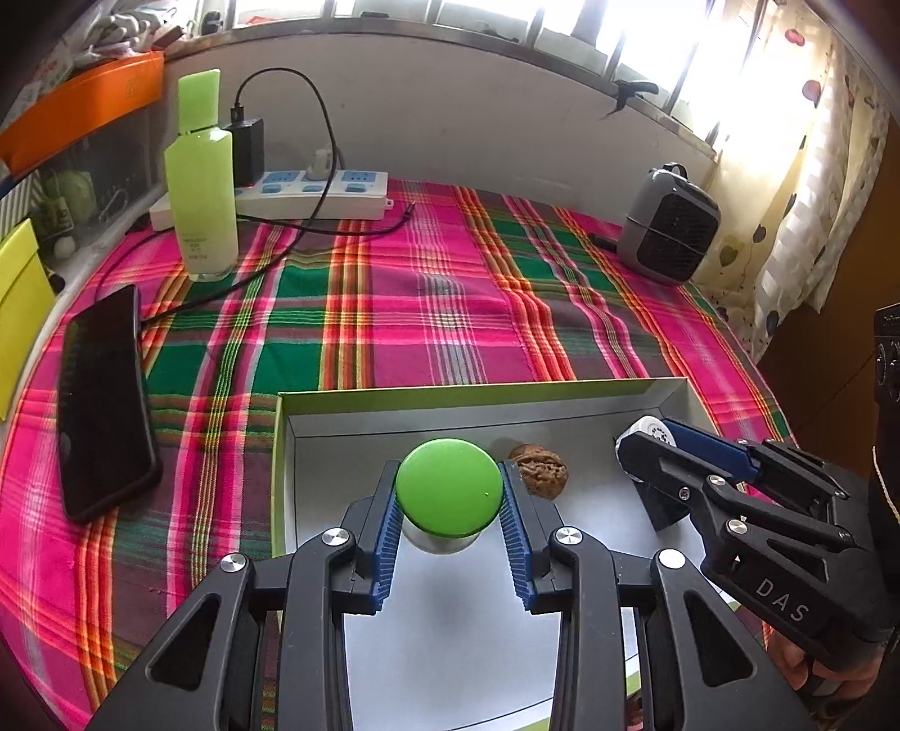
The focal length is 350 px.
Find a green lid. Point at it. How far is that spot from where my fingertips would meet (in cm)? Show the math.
Where the fingertips would meet: at (449, 472), depth: about 13.1 cm
Green lid: at (449, 487), depth: about 10.0 cm
Ahead = object depth - fingertip depth = 10.0 - 13.1 = -3.1 cm
Right of the fingertips: about 0.0 cm
Down from the fingertips: about -0.3 cm
Straight-line distance = sqrt(ahead^2 + right^2 + down^2) = sqrt((-3.1)^2 + 0.0^2 + (-0.3)^2) = 3.1 cm
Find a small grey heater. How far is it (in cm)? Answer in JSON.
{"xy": [670, 225], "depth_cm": 29.6}
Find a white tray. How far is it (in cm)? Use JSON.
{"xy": [450, 416], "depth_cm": 16.2}
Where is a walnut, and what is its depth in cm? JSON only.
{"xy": [539, 470], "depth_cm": 14.3}
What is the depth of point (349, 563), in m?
0.07
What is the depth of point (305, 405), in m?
0.13
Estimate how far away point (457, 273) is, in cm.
26.2
